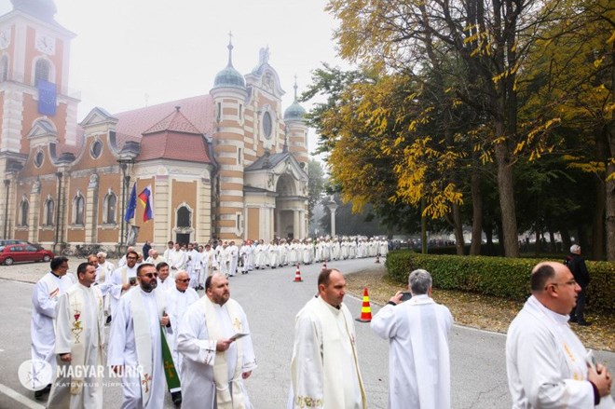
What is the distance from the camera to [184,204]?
30.6m

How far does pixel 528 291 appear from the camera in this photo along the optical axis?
11414mm

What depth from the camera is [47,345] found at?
6.16 meters

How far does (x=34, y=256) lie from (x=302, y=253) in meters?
17.3

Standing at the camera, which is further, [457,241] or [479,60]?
[457,241]

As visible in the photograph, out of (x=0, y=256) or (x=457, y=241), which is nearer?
(x=457, y=241)

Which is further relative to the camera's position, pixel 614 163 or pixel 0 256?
pixel 0 256

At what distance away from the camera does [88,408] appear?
15.5 feet

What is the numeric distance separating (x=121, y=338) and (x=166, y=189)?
26.3 metres

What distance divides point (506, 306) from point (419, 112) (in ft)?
20.7

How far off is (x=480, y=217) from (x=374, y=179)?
4.10 metres

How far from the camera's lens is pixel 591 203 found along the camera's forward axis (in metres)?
20.6

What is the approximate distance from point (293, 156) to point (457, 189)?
23.3m

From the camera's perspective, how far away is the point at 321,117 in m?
19.2

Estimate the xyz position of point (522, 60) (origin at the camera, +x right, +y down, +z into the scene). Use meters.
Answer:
(6.22, -4.18, 12.50)

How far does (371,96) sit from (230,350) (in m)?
11.4

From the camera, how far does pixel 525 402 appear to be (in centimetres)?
261

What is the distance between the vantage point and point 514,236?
13078 millimetres

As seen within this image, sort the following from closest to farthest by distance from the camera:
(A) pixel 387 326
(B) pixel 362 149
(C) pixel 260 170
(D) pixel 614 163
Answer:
(A) pixel 387 326 < (D) pixel 614 163 < (B) pixel 362 149 < (C) pixel 260 170

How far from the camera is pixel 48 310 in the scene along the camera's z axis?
6.16 m

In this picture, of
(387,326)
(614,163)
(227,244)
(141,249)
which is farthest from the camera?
(141,249)

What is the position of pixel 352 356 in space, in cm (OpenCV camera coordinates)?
(38, 128, 365)

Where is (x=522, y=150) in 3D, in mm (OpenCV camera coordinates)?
(6490, -1633, 13047)
